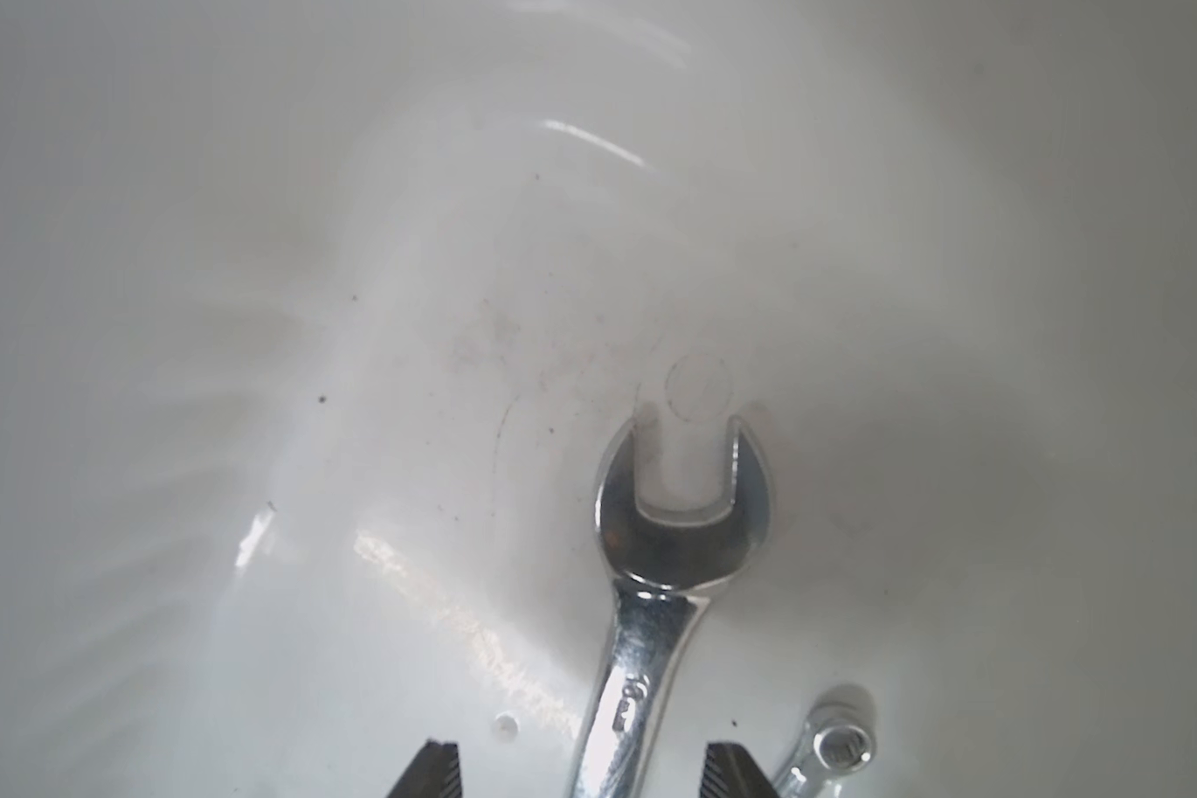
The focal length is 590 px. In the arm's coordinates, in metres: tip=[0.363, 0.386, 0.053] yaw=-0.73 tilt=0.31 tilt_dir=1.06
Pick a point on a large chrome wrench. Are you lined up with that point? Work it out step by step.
Large chrome wrench: at (677, 554)
Spot straight below the gripper: (601, 646)
Error right in the image ≈ 0.016 m
Error up in the image ≈ 0.021 m
Image right, in the arm's axes = (cos(yaw), sin(yaw)) = (cos(-0.73), sin(-0.73)) = (0.745, -0.667)
Image up, in the arm's axes = (-sin(yaw), cos(yaw)) = (0.667, 0.745)
Move = error right · image right + error up · image up = 0.016 · (0.745, -0.667) + 0.021 · (0.667, 0.745) = (0.026, 0.005) m
New position = tip + move = (0.363, 0.386) + (0.026, 0.005) = (0.389, 0.391) m
Distance to move = √(0.026² + 0.005²) = 0.026 m
Lined up (within 0.02 m)? 0.026 ≥ 0.02, so no
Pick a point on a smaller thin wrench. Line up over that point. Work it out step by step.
Smaller thin wrench: at (843, 744)
Spot straight below the gripper: (601, 646)
Error right in the image ≈ 0.053 m
Error up in the image ≈ -0.020 m
Image right, in the arm's axes = (cos(yaw), sin(yaw)) = (cos(-0.73), sin(-0.73)) = (0.745, -0.667)
Image up, in the arm's axes = (-sin(yaw), cos(yaw)) = (0.667, 0.745)
Move = error right · image right + error up · image up = 0.053 · (0.745, -0.667) + (-0.020) · (0.667, 0.745) = (0.026, -0.050) m
New position = tip + move = (0.363, 0.386) + (0.026, -0.050) = (0.389, 0.336) m
Distance to move = √(0.026² + (-0.050)²) = 0.056 m
Lined up to begin with (within 0.02 m)? 0.056 ≥ 0.02, so no
